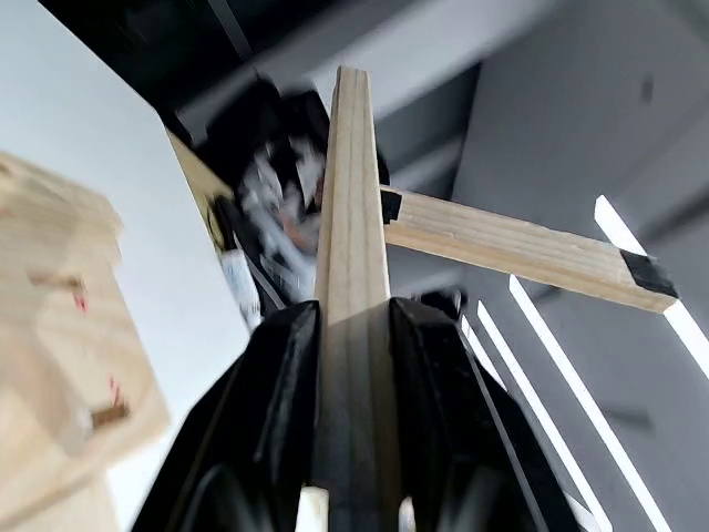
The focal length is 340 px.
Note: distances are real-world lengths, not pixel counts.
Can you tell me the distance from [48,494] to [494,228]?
0.239 m

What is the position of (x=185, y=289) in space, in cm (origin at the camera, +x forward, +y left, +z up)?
(39.8, 19.9, -0.4)

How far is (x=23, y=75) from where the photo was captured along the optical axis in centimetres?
31.3

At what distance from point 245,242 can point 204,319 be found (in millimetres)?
287

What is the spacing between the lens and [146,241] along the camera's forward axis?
37.3 centimetres

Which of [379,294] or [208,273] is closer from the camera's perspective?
[379,294]

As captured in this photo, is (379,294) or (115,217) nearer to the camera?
(379,294)

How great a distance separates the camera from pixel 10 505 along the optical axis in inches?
5.28

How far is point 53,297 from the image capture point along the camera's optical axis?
20.4cm

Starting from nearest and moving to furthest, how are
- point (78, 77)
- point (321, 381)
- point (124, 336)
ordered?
point (321, 381)
point (124, 336)
point (78, 77)

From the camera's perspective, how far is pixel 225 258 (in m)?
0.529

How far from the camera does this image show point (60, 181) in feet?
0.865

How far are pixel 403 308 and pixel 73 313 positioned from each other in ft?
0.747

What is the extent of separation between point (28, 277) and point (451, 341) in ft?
0.804

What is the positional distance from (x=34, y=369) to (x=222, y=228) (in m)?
0.499

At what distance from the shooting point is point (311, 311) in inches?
3.47

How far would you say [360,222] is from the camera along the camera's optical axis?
0.389 ft

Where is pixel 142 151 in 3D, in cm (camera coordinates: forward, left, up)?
(47.5, 29.8, 19.1)

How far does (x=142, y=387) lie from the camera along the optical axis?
23.3 cm

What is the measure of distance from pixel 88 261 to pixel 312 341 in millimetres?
249

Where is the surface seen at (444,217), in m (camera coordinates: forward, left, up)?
(0.155, -0.042, 0.032)

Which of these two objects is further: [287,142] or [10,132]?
[287,142]

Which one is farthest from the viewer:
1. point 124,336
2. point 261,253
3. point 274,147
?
point 274,147
